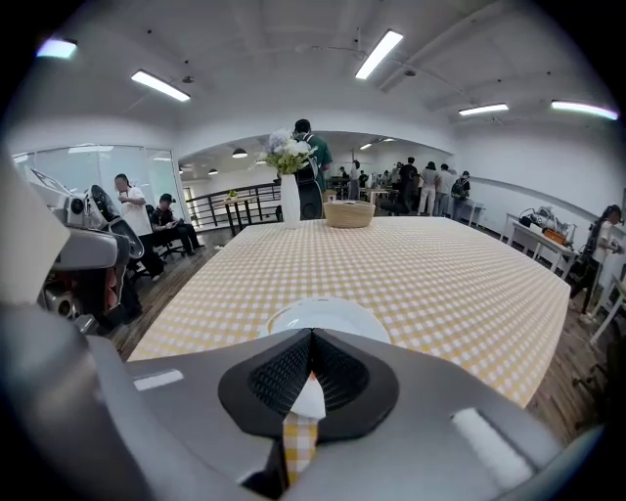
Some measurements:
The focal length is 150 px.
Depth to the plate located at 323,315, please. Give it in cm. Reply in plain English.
Somewhere near 19.2 centimeters.
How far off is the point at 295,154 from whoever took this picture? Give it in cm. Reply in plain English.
It's 42.4 centimeters away.
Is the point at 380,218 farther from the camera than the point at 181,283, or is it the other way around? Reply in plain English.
The point at 181,283 lies farther out.
